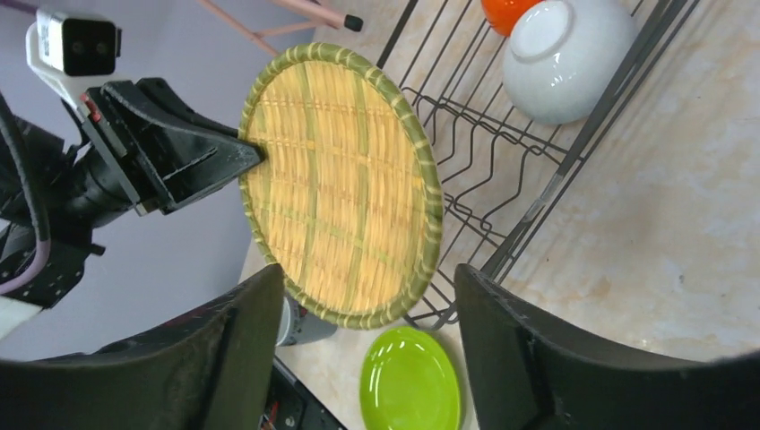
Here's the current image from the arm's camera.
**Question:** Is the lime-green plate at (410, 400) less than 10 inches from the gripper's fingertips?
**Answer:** no

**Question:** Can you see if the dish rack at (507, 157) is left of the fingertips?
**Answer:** no

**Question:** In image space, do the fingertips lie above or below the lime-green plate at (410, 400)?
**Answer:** The fingertips appear above the lime-green plate at (410, 400) in the frame.

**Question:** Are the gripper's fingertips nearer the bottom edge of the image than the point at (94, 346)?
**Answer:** No.

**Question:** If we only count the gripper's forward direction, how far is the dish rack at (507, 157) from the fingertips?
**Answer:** Close to 9.7 inches.

